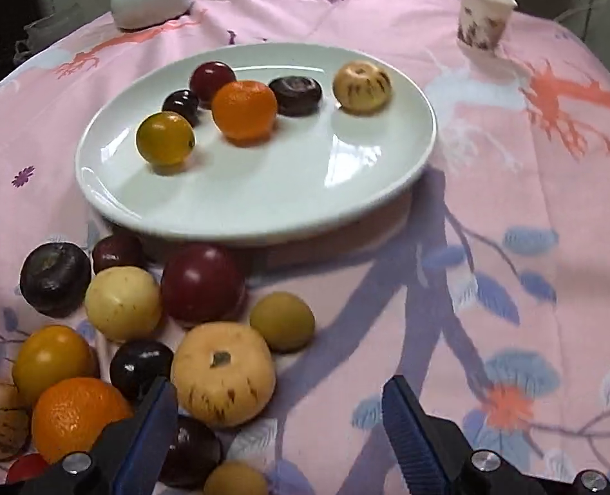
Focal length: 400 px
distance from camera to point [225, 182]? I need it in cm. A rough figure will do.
~25 centimetres
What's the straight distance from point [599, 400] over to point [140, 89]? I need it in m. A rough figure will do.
~0.40 metres
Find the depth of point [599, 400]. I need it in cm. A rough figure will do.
~15 centimetres
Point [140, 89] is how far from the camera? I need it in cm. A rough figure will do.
~31 centimetres
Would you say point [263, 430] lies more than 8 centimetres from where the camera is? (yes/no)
Yes
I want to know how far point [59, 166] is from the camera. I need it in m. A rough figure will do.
~0.29 metres
